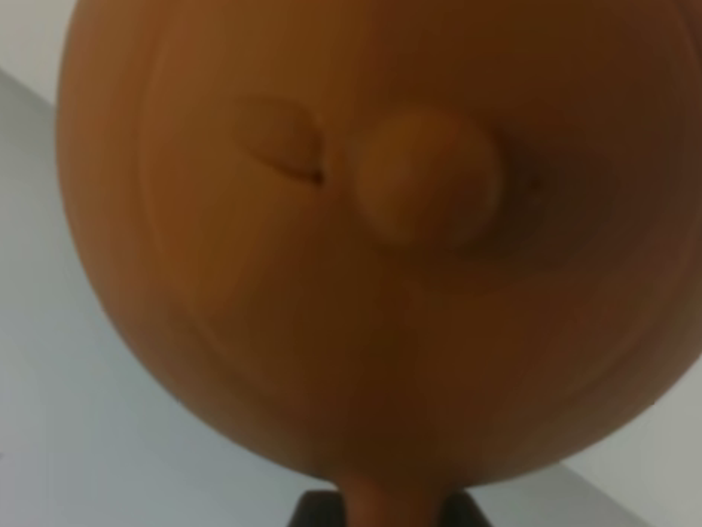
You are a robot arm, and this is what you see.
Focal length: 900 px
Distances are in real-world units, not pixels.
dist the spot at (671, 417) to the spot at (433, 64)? 0.273 meters
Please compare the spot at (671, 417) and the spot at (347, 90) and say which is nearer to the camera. the spot at (347, 90)
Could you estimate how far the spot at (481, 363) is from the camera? 0.093 meters
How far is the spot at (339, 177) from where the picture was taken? 0.087 meters
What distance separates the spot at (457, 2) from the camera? 0.084 meters
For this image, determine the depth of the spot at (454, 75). 0.084 meters
